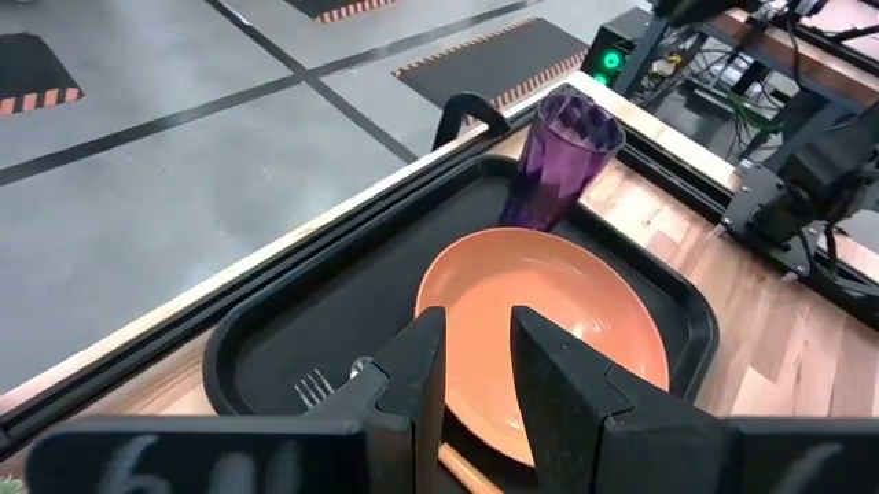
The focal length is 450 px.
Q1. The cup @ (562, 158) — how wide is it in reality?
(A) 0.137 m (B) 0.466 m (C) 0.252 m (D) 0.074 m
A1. D

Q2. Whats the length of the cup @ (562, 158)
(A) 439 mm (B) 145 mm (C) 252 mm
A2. B

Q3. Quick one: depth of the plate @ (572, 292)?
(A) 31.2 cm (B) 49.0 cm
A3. B

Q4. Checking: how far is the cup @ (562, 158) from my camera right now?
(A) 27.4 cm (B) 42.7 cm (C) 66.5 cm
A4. B

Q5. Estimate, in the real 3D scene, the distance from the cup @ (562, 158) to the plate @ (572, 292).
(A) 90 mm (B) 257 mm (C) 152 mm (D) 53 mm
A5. C

